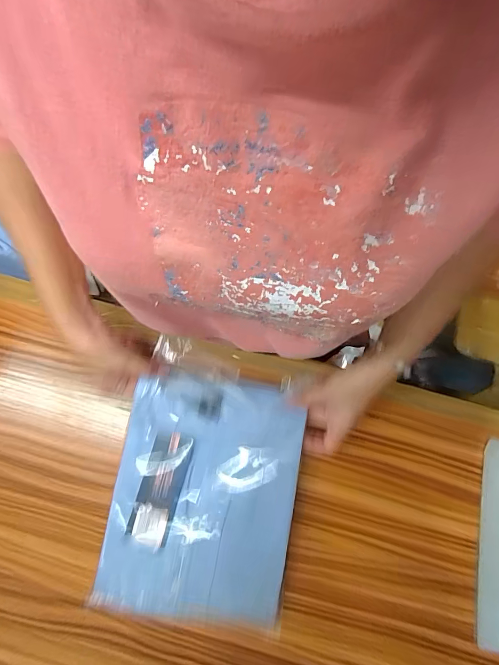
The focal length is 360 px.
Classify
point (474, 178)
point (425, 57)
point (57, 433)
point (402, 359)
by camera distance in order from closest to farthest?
point (425, 57)
point (474, 178)
point (402, 359)
point (57, 433)

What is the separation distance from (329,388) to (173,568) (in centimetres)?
26.1

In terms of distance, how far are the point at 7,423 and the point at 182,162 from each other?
43.7 centimetres

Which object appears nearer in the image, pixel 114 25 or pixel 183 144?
pixel 114 25

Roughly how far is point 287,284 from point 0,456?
0.445 metres

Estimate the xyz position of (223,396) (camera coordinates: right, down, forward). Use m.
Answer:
(-0.031, 0.075, 0.420)

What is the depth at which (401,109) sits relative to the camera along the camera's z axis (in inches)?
5.40

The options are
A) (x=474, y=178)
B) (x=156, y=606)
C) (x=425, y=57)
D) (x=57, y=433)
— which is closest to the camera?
(x=425, y=57)

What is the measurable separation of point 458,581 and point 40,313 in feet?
2.023

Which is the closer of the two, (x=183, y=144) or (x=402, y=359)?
(x=183, y=144)

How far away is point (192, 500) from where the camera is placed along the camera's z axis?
0.401m

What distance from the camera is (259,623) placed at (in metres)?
0.381

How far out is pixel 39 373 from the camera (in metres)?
0.464

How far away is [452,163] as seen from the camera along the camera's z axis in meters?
0.155

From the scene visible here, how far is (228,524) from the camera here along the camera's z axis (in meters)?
0.396

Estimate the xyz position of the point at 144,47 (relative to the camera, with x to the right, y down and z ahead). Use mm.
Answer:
(-42, -115, 143)

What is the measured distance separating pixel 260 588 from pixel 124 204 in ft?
1.323

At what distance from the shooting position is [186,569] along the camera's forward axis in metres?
0.389

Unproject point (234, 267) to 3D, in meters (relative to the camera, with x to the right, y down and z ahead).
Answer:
(-0.009, -0.040, 0.215)

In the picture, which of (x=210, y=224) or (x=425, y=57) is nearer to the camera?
(x=425, y=57)

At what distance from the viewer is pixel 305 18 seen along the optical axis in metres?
0.114

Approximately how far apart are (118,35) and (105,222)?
3.39 inches

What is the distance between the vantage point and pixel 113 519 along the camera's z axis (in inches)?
15.70
